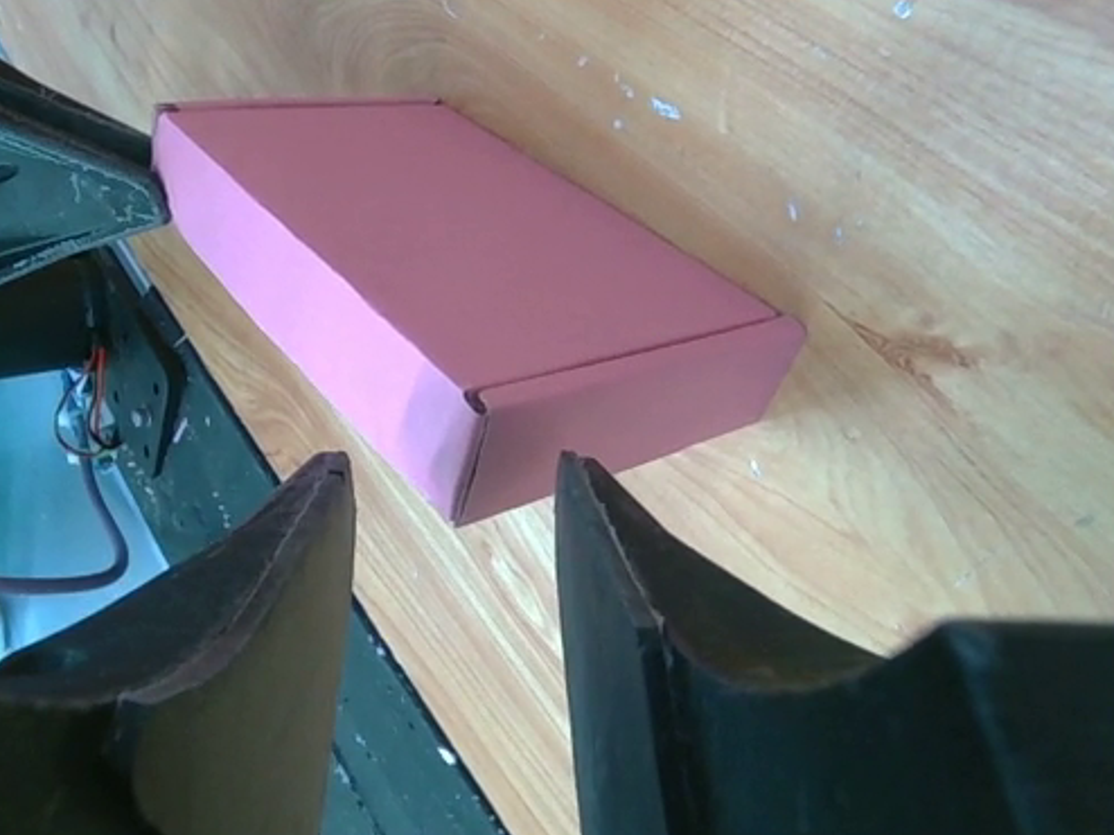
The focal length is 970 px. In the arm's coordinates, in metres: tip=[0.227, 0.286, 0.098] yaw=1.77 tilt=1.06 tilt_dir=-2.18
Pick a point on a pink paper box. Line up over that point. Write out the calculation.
Pink paper box: at (499, 323)
Going straight down, the gripper lands at: (442, 468)
Offset right in the image ~ -0.007 m (measured in the arm's xy plane; from this camera angle, the point appears right of the landing spot)
Offset up in the image ~ 0.020 m
Image right, in the arm's axes = (cos(yaw), sin(yaw)) = (cos(1.77), sin(1.77)) = (-0.198, 0.980)
Image up, in the arm's axes = (-sin(yaw), cos(yaw)) = (-0.980, -0.198)
Move = offset right * image right + offset up * image up = -0.007 * (-0.198, 0.980) + 0.020 * (-0.980, -0.198) = (-0.018, -0.011) m
Goal = tip + move = (0.227, 0.286) + (-0.018, -0.011) = (0.209, 0.275) m
Distance to move = sqrt((-0.018)**2 + (-0.011)**2) = 0.021 m
Already lined up (within 0.02 m)? 0.021 >= 0.02, so no
